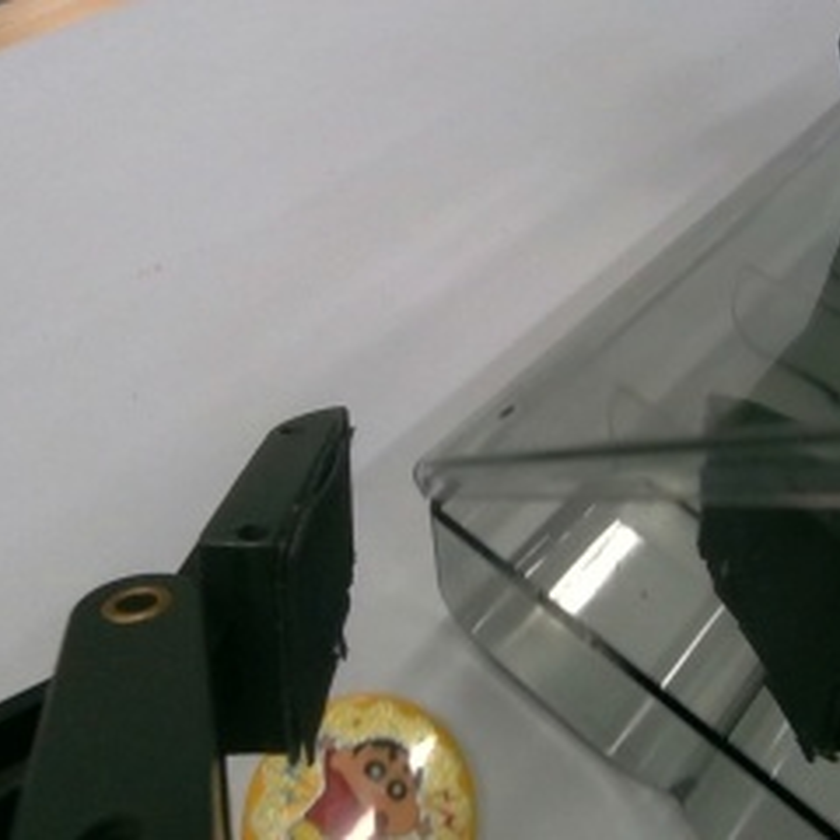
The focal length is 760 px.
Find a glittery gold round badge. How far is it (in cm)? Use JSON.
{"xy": [383, 789], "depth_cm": 14.4}
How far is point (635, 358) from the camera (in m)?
0.218
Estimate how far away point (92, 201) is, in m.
0.266
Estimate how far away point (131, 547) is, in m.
0.183
